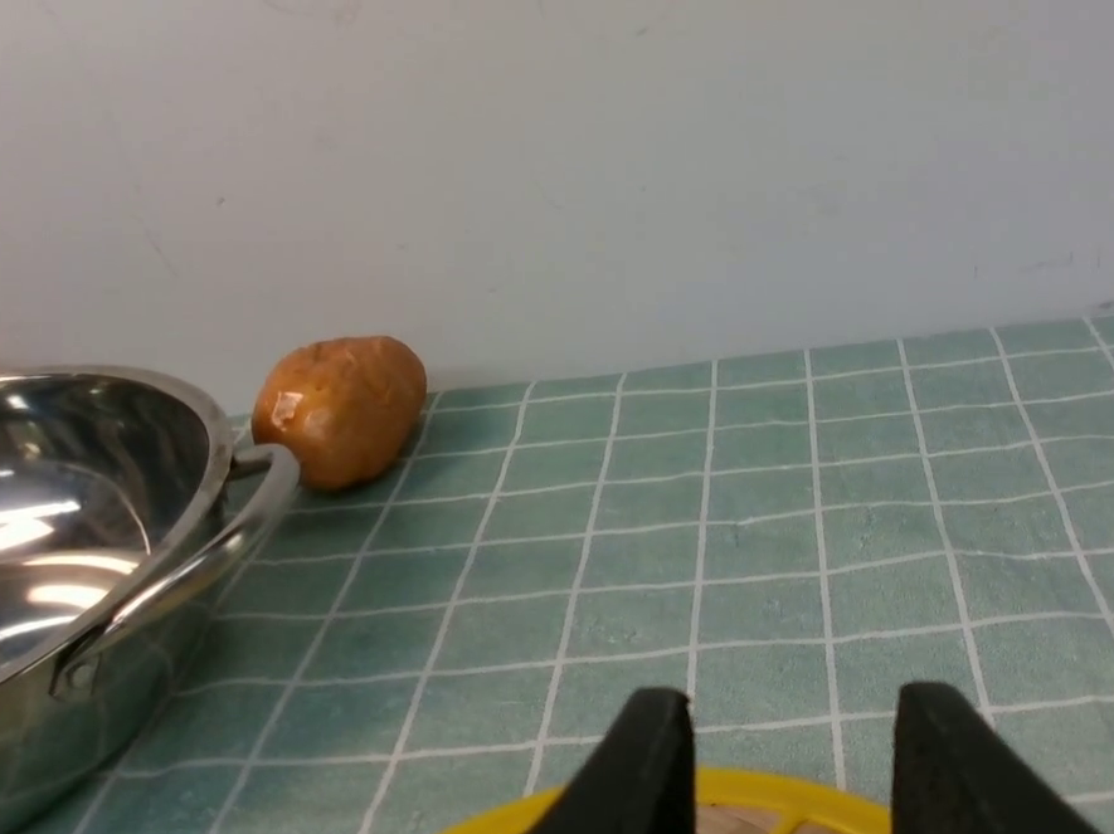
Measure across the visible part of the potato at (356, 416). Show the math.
True span ≈ 6.2 cm
Opposite edges: (287, 353), (399, 456)
Span in the image = sqrt((399 - 287)^2 + (456 - 353)^2) = 152 px
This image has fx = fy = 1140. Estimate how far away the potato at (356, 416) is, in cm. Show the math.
Distance = focal length * true span / span in the image = 1140 * 6.2 / 152 = 46.5 cm
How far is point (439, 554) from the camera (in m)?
0.442
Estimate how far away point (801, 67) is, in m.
0.482
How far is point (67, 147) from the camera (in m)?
0.507
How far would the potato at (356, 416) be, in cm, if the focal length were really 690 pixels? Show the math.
Distance = focal length * true span / span in the image = 690 * 6.2 / 152 = 28.1 cm
